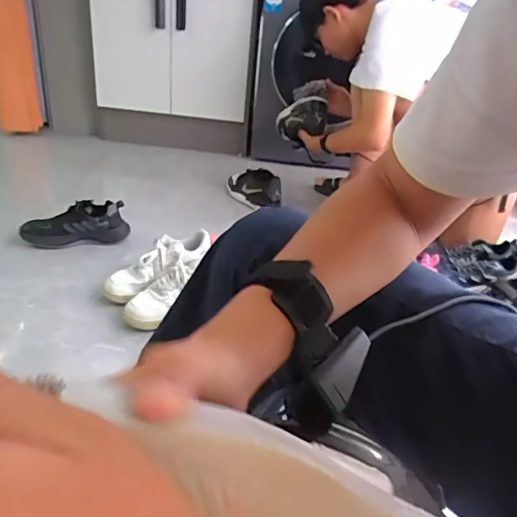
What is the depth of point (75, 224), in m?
1.34
